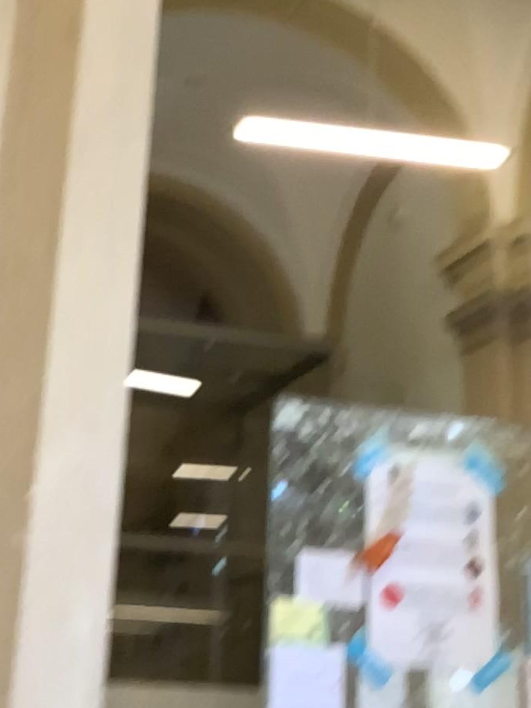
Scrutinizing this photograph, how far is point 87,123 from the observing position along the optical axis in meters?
2.96

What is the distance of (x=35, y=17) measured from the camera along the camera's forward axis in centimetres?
293

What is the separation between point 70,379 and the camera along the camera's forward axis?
2.90 meters

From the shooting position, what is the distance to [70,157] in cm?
291

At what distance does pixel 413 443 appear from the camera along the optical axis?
3999mm

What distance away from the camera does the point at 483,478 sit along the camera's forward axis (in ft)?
13.3

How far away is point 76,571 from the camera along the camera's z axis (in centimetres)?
289

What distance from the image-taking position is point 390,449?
3.96 m

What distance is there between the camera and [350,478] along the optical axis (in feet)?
12.7
